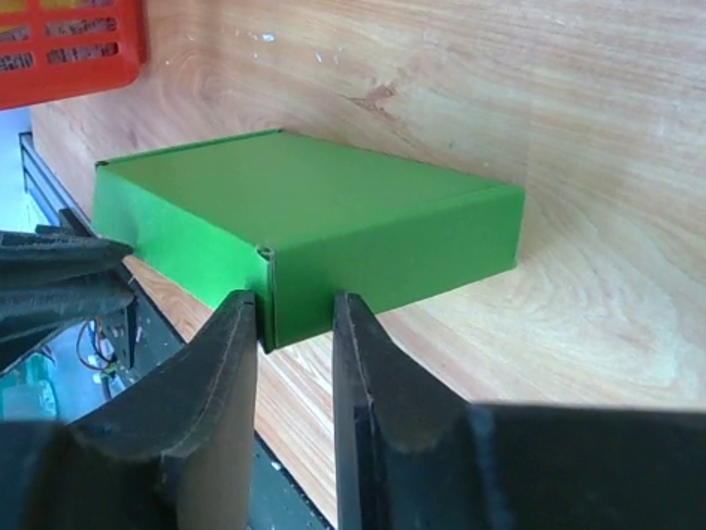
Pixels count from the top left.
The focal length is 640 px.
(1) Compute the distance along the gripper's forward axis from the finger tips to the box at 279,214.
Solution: 2.5 cm
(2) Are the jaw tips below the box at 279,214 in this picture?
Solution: yes
